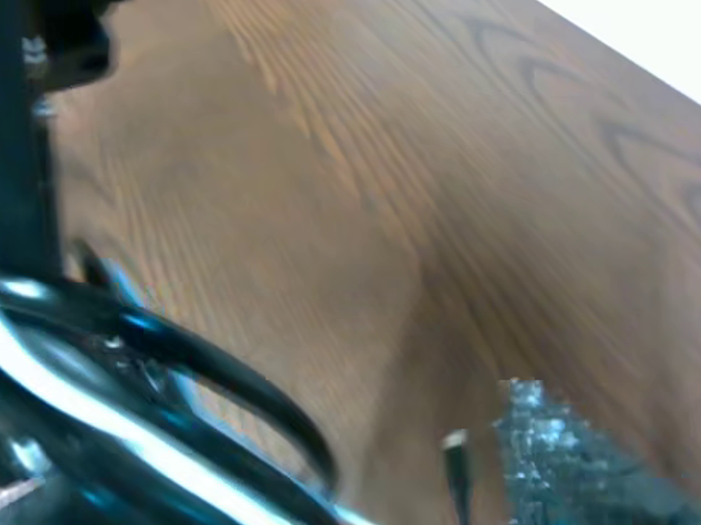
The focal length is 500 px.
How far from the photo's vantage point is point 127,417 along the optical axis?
0.065 meters

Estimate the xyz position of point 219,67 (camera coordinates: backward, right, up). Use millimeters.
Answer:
(-527, -142, 209)

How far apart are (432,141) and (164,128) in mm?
257

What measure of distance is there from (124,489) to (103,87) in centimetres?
54.9

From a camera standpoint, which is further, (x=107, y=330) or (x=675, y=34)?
(x=675, y=34)

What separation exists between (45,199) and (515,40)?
0.573 metres

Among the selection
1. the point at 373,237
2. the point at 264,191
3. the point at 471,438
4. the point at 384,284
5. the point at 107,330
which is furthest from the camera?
the point at 264,191

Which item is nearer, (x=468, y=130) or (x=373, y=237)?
(x=373, y=237)

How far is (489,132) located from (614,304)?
7.59 inches

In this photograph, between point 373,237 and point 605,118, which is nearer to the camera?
point 373,237

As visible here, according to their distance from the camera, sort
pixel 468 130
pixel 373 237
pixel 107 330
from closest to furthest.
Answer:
pixel 107 330 → pixel 373 237 → pixel 468 130

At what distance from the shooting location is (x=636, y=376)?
0.330 meters

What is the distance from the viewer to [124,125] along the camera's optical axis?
1.568 ft

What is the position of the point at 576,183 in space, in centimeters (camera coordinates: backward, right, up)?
(-42.4, 19.1, 6.7)

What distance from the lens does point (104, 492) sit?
62 millimetres

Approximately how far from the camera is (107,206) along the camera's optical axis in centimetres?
42.0

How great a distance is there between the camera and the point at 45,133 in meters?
0.069

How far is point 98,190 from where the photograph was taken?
43.2 centimetres

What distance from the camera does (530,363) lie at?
33.5 cm

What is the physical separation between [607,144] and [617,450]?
0.274 meters

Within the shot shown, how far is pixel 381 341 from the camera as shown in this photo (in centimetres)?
34.7

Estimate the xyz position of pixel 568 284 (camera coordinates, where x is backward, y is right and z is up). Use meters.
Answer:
(-0.369, 0.160, -0.016)

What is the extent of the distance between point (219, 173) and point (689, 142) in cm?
42.2
